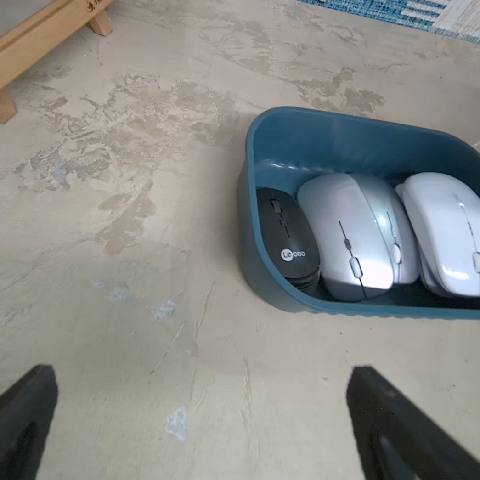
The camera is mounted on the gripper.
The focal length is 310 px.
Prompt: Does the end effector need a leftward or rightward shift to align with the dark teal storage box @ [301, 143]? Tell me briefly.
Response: The answer is right.

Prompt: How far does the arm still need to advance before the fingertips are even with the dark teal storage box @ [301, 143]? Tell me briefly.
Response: About 22.5 centimeters along the axis.

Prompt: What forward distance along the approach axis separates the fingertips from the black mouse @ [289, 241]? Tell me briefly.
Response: Approx. 14.5 centimeters.

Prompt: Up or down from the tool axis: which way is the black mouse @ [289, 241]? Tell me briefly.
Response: Move down.

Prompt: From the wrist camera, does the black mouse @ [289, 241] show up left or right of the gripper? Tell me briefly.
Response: right

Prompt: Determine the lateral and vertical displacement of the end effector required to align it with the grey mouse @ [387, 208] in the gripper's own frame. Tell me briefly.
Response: Shift 16.2 centimeters right and 3.8 centimeters down.

